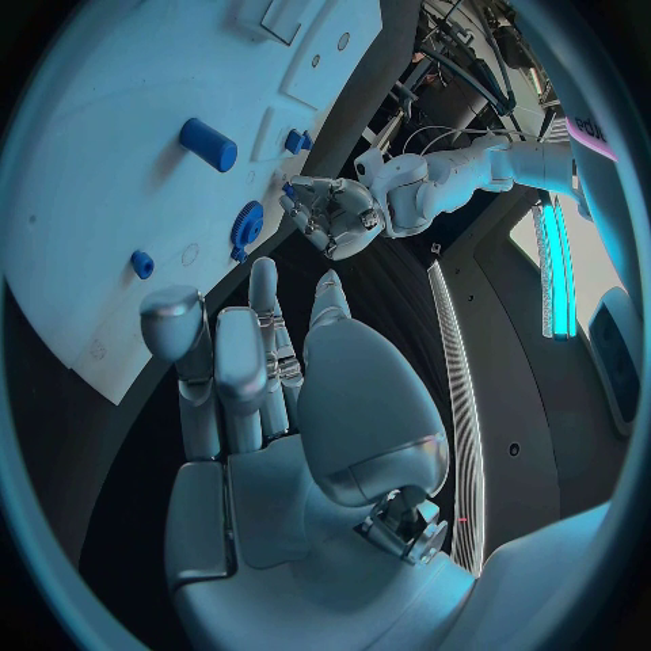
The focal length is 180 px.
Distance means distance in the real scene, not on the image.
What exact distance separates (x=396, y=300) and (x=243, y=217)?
1.44 metres

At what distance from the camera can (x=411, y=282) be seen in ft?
6.15

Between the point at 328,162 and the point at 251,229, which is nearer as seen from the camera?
the point at 251,229

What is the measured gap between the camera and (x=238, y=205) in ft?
0.64

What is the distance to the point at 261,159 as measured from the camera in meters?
0.17

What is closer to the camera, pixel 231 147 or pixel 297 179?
pixel 231 147

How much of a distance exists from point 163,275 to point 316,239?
0.21m

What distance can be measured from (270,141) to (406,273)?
2.02m

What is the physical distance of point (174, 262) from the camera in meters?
0.14

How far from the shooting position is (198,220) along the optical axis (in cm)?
14.4

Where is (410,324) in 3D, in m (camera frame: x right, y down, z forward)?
(0.764, 0.004, 1.441)

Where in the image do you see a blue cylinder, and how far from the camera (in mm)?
(208, 143), 70 mm

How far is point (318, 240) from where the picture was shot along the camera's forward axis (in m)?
0.27

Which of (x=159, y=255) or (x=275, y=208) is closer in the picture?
(x=159, y=255)

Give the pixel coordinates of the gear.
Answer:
(247,227)

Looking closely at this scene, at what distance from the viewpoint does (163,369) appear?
21.7 centimetres

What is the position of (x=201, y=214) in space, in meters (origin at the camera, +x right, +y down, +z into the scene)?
(-0.116, -0.085, 0.143)

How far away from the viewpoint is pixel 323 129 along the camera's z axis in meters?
0.28

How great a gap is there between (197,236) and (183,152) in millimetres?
81
